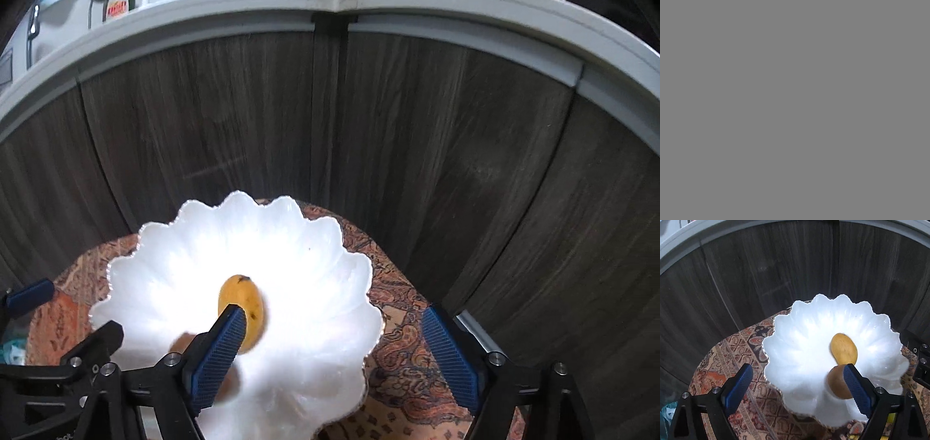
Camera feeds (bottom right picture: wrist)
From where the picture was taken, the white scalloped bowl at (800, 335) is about 27.7 centimetres away.
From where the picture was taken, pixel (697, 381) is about 23.0 centimetres away.
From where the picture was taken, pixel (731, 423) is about 16.9 centimetres away.
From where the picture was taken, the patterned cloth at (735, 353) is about 28.6 centimetres away.
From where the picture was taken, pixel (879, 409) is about 4.8 centimetres away.
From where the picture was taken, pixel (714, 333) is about 35.6 centimetres away.
